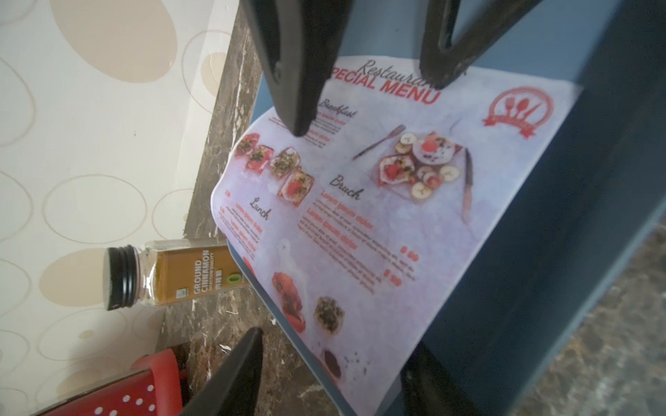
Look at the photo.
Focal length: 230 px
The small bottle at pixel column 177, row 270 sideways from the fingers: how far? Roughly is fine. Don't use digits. Left by five inches
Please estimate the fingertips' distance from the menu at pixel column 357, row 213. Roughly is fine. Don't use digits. Two inches
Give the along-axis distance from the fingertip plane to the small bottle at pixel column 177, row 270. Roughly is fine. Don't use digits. Three inches
